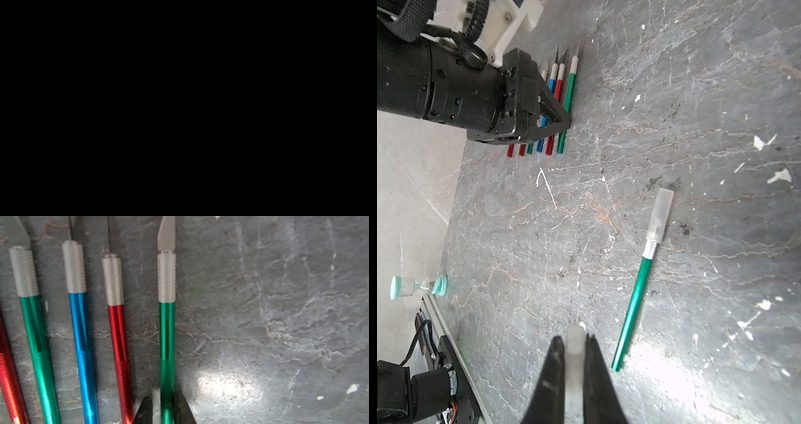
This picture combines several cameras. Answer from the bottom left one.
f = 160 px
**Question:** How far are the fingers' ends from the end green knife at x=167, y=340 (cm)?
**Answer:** Around 4.2 cm

